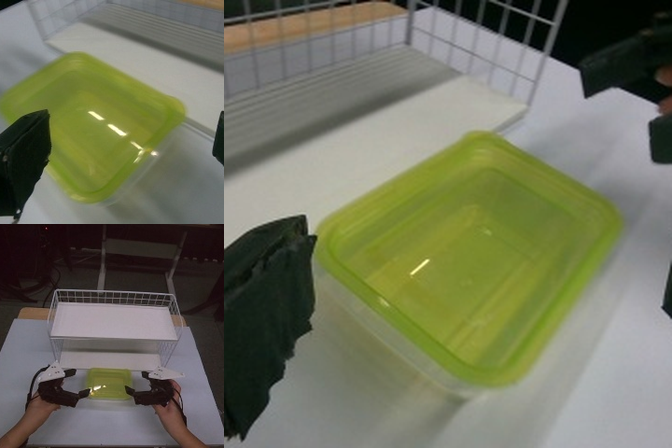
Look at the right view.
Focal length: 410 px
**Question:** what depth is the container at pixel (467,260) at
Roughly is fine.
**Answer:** 25 cm

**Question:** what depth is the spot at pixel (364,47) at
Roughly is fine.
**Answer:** 43 cm

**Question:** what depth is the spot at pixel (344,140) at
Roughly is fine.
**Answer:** 29 cm

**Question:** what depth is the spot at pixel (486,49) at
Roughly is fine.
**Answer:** 48 cm

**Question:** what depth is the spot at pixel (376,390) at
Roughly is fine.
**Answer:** 18 cm

